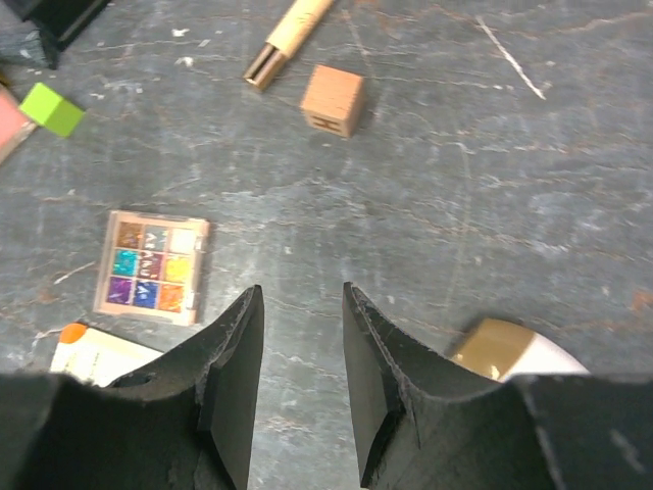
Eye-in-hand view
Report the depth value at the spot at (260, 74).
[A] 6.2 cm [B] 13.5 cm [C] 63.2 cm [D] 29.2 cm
D
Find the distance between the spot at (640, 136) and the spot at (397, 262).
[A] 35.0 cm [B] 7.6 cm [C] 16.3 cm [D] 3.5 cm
C
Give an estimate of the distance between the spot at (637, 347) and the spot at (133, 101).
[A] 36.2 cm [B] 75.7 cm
A
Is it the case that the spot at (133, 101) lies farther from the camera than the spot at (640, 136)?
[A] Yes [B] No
A
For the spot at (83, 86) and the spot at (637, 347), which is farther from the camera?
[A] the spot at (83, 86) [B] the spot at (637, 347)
A
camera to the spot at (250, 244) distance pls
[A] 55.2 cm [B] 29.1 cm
B
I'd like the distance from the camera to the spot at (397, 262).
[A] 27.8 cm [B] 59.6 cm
A
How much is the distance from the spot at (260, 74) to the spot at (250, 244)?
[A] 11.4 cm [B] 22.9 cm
A
